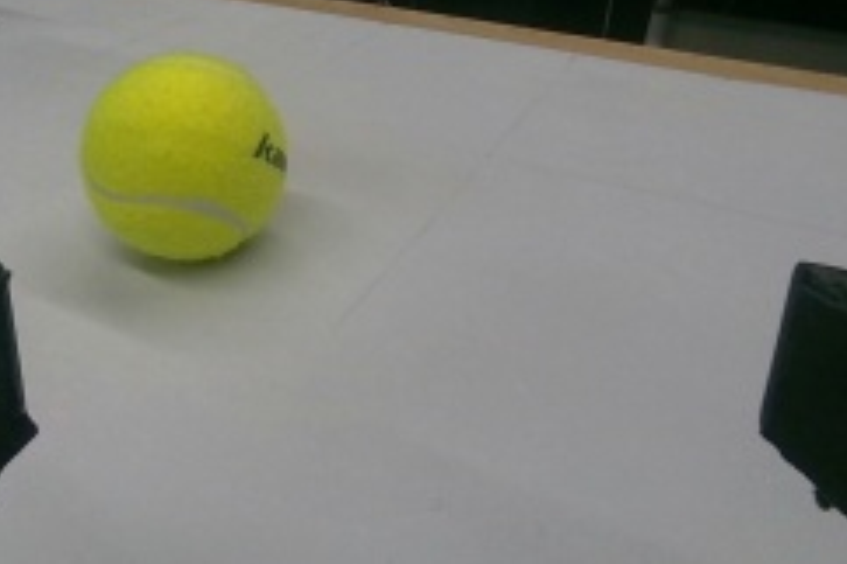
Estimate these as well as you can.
Q1. How wide is the tennis ball at (183, 134), so I know how far to open the claw?
A1. 0.061 m.

Q2. distance camera the tennis ball at (183, 134)
A2. 0.217 m.

